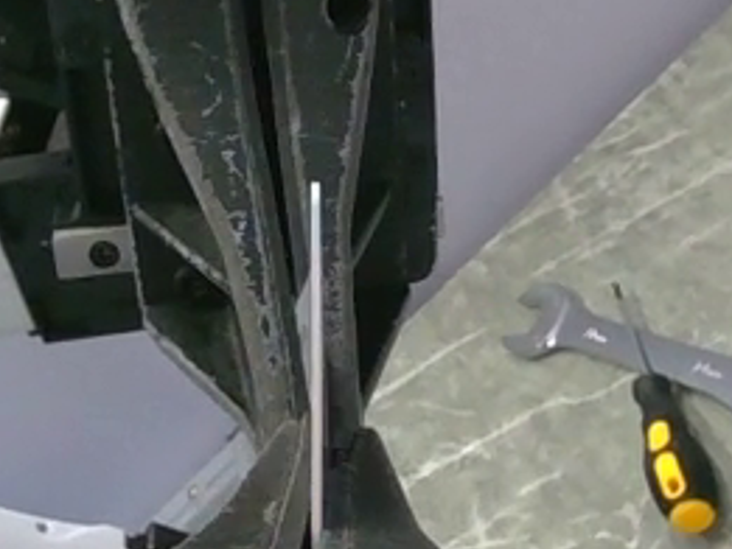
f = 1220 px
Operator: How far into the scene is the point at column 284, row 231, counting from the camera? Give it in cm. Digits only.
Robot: 19.0
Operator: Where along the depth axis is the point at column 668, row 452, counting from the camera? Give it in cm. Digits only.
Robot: 49.6
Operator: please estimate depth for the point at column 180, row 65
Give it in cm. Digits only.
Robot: 19.7
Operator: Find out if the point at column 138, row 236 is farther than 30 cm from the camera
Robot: No
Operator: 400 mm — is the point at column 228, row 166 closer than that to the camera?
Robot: Yes
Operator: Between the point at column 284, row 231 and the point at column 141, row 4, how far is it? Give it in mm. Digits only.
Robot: 45
